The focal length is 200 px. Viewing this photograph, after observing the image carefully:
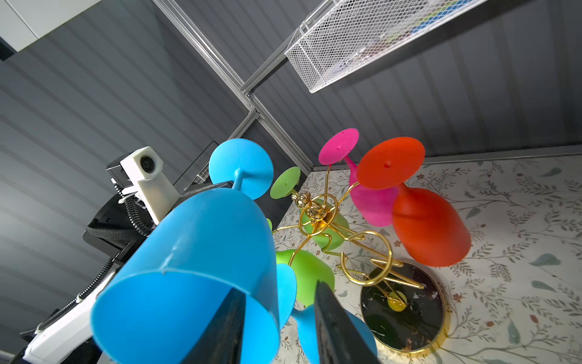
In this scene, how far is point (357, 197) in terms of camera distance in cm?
37.4

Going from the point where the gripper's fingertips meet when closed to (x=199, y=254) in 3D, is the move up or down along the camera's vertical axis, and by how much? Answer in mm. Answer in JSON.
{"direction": "up", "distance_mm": 22}

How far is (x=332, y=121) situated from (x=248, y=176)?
0.570 metres

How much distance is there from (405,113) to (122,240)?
656 mm

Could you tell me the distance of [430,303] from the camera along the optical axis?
36.1 cm

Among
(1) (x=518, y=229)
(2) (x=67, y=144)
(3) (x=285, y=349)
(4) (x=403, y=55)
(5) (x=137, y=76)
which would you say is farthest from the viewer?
(5) (x=137, y=76)

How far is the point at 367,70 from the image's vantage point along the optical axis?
0.514 m

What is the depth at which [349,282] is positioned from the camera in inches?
20.06

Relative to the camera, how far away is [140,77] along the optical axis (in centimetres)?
69.1

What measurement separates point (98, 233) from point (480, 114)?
72.7 cm

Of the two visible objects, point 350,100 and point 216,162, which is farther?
point 350,100

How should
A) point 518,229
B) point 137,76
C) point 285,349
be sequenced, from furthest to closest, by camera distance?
point 137,76 → point 285,349 → point 518,229

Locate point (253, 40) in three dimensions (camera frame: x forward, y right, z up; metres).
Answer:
(0.650, -0.085, 0.408)

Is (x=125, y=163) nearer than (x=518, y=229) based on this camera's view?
Yes

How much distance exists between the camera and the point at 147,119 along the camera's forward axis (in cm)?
70.1

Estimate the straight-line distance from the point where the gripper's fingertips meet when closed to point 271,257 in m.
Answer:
0.017

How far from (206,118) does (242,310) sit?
0.814 metres

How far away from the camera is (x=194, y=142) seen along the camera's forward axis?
2.559 feet

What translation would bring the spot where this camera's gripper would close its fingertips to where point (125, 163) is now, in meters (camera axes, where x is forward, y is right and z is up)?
(0.126, -0.166, 0.065)

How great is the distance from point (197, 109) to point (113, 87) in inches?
9.98

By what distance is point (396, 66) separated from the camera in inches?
18.44

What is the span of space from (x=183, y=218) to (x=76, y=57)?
831 millimetres

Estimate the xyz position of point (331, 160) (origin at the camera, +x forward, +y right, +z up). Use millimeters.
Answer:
(328, 83, 25)

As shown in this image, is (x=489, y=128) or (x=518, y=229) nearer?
(x=518, y=229)

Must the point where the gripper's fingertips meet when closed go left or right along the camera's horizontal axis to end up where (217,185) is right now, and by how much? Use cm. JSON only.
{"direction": "left", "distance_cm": 7.1}

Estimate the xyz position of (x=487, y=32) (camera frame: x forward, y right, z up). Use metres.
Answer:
(0.346, 0.354, 0.231)

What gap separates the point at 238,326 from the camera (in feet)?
0.257
